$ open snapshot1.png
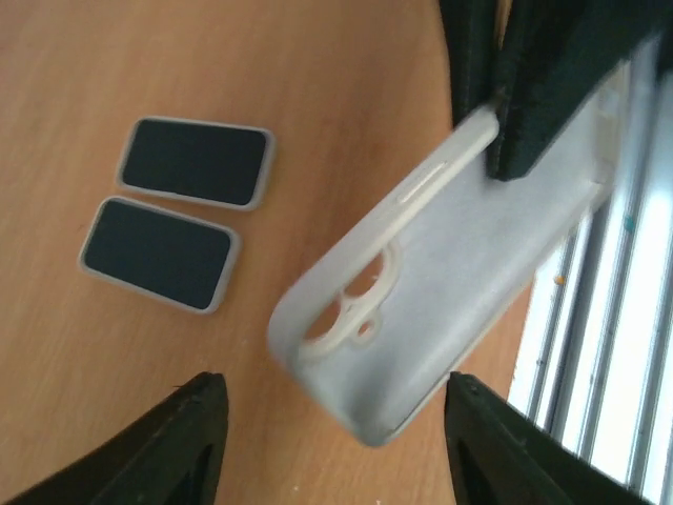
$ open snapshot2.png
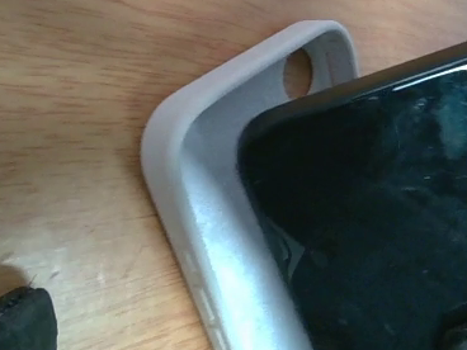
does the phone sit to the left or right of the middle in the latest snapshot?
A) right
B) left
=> A
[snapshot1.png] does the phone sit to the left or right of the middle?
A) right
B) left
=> B
